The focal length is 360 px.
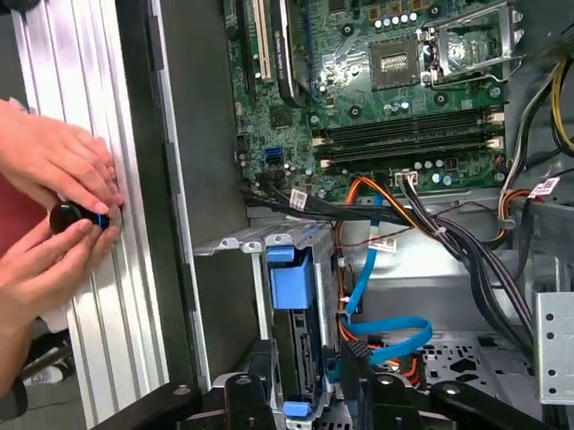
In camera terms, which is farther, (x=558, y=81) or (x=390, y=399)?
(x=558, y=81)

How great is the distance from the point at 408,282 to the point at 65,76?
1.547 feet

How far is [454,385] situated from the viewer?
10.9 centimetres

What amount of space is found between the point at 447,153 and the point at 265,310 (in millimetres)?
212

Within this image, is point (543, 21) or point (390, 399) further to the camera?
point (543, 21)

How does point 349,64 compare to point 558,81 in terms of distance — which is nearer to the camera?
point 558,81

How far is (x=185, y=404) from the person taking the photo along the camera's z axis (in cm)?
10.0

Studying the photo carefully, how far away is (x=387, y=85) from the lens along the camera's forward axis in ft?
1.050

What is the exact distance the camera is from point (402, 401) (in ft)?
0.325

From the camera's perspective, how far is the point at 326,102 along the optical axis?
0.337 m

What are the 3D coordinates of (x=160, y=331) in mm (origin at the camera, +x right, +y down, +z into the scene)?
(-157, 142, 447)

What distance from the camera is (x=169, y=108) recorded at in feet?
0.714

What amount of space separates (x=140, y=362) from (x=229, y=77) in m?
0.369

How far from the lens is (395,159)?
323mm

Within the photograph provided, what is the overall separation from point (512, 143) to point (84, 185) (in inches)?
17.08

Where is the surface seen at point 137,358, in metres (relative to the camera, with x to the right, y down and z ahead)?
(-0.192, 0.182, 0.460)

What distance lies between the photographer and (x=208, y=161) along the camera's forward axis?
0.294 m

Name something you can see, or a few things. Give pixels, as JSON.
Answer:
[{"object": "blue ribbon cable", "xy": [414, 339]}]
